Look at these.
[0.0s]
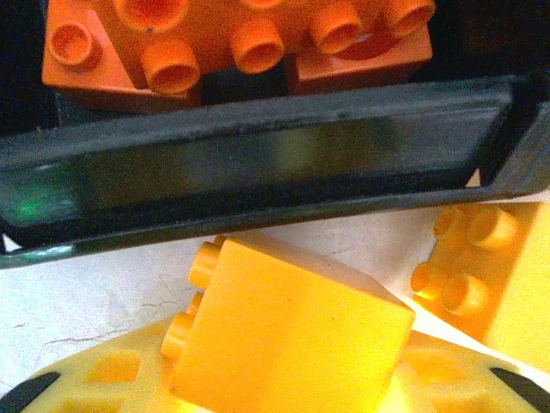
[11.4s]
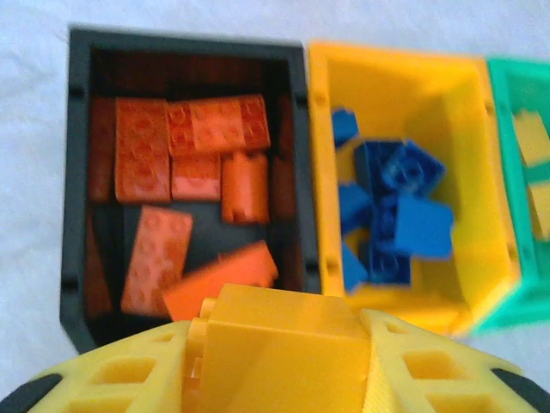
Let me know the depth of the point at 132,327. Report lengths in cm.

approximately 20.9 centimeters

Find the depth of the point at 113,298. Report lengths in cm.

approximately 19.5 centimeters

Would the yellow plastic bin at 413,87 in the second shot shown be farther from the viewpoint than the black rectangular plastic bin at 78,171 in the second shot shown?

yes

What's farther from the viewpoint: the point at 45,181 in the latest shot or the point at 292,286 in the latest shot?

the point at 45,181 in the latest shot

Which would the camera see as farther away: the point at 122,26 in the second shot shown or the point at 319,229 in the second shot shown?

the point at 122,26 in the second shot shown

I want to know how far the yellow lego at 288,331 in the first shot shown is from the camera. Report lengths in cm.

approximately 6.0 centimeters

